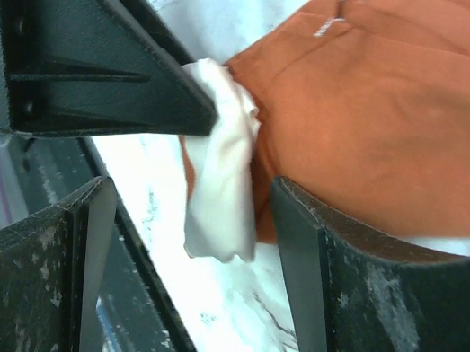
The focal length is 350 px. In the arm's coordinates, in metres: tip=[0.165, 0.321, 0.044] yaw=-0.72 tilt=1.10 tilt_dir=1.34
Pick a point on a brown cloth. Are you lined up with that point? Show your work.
Brown cloth: pixel (372, 100)
Going straight down, the gripper lands at: (193, 185)
Gap right in the picture ≈ 0.065 m
Gap up in the picture ≈ 0.032 m
Picture right, in the arm's axes = (cos(yaw), sin(yaw)) = (cos(-0.72), sin(-0.72)) = (0.752, -0.659)
Picture up, in the arm's axes = (-sin(yaw), cos(yaw)) = (0.659, 0.752)
Move = gap right * picture right + gap up * picture up = 0.065 * (0.752, -0.659) + 0.032 * (0.659, 0.752) = (0.070, -0.019) m
Target = tip + move = (0.165, 0.321) + (0.070, -0.019) = (0.235, 0.302) m
Distance to move = sqrt(0.070^2 + (-0.019)^2) = 0.073 m
Lined up (within 0.02 m)? 0.073 >= 0.02, so no
